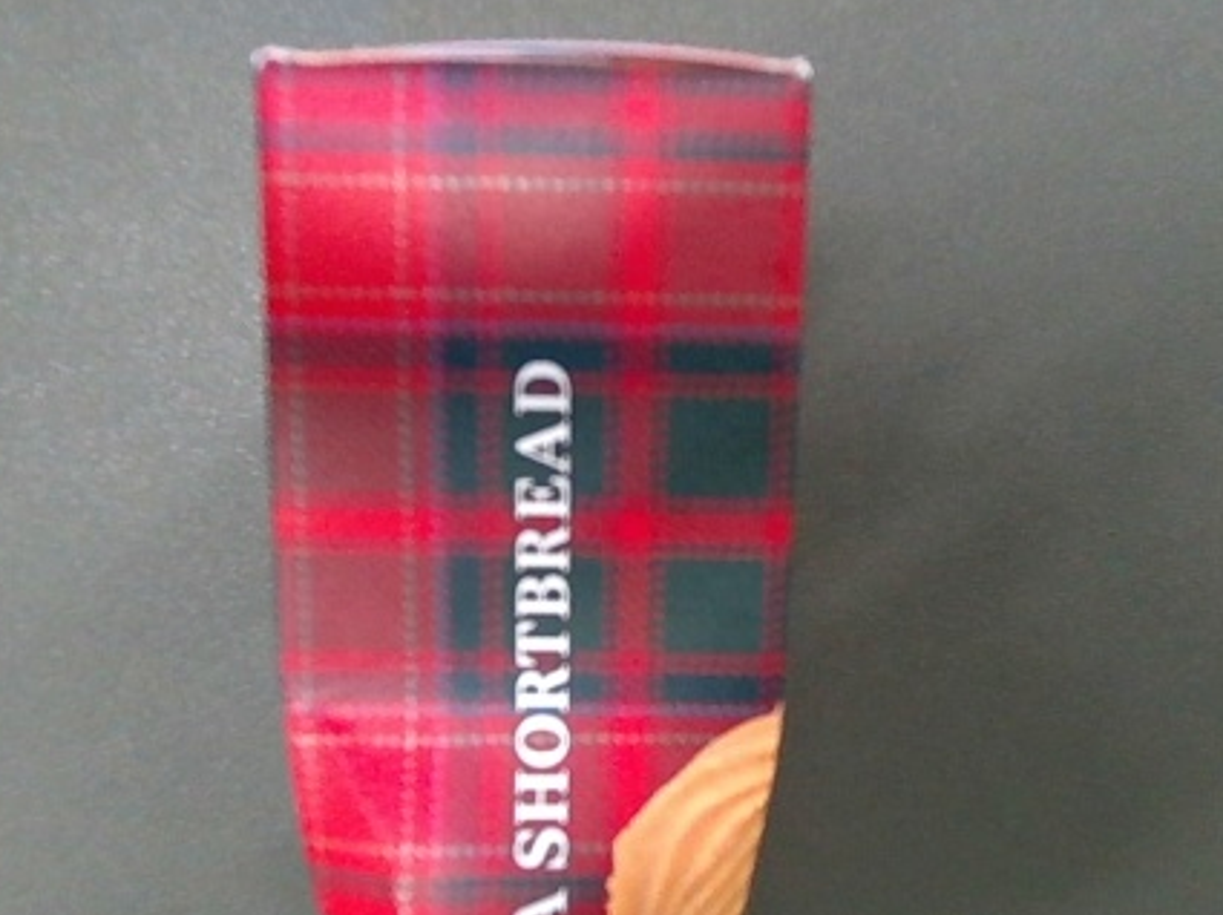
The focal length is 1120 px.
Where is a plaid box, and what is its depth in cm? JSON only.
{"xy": [484, 211], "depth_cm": 7.8}
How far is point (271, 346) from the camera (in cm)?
7.9
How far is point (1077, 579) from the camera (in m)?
0.192
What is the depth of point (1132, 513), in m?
0.191
